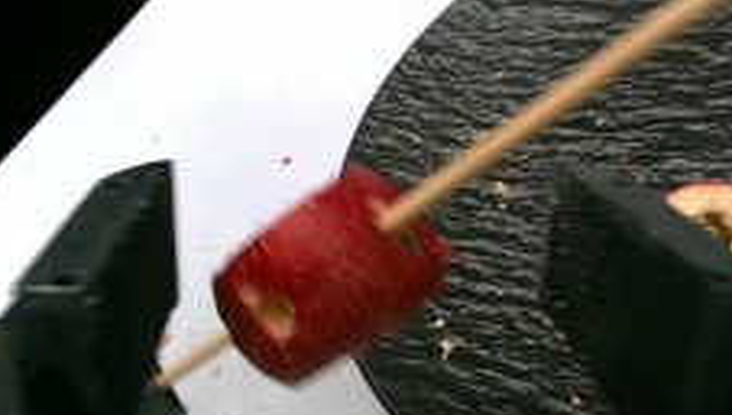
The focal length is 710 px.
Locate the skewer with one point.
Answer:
(672, 11)

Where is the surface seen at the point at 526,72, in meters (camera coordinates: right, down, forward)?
(0.053, -0.045, 0.241)

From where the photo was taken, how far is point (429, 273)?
0.362ft

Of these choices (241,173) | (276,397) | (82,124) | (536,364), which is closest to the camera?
(536,364)

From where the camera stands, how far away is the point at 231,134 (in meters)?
0.345

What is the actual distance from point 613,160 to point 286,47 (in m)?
0.204

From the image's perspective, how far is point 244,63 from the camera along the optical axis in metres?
0.378

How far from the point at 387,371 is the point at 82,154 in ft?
0.998

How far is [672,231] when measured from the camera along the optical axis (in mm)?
82

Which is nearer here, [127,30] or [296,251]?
[296,251]

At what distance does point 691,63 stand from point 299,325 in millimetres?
159

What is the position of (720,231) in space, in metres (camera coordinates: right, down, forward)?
(0.079, 0.005, 0.165)

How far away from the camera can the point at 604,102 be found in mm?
220

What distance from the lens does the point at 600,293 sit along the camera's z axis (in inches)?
3.51

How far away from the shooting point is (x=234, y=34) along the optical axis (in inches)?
15.83

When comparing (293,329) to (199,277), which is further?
(199,277)

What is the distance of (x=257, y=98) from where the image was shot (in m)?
0.349
